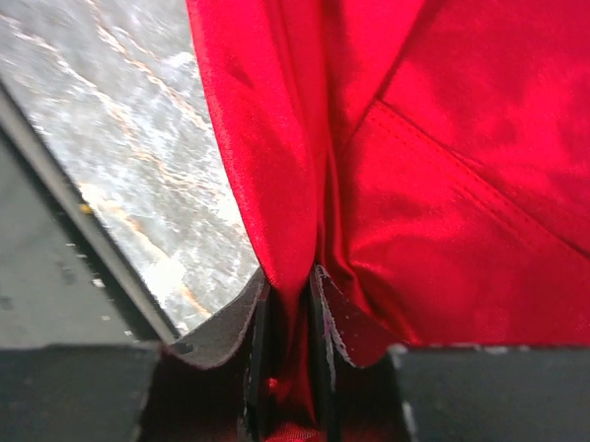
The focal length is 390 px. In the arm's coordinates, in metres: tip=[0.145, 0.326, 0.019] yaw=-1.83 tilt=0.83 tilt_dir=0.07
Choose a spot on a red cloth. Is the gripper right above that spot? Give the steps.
Red cloth: pixel (415, 132)
Where the gripper would land: (292, 275)
Offset right in the picture: about 0.044 m
Offset up in the picture: about 0.053 m
Picture right, in the arm's axes = (cos(yaw), sin(yaw)) = (cos(-1.83), sin(-1.83)) = (-0.256, -0.967)
Picture up, in the arm's axes = (-sin(yaw), cos(yaw)) = (0.967, -0.256)
Move = offset right * picture right + offset up * picture up = 0.044 * (-0.256, -0.967) + 0.053 * (0.967, -0.256) = (0.040, -0.056) m
Goal = tip + move = (0.145, 0.326) + (0.040, -0.056) = (0.185, 0.270) m
Distance to move = sqrt(0.040^2 + (-0.056)^2) = 0.069 m
Lined up (within 0.02 m)? 0.069 >= 0.02, so no
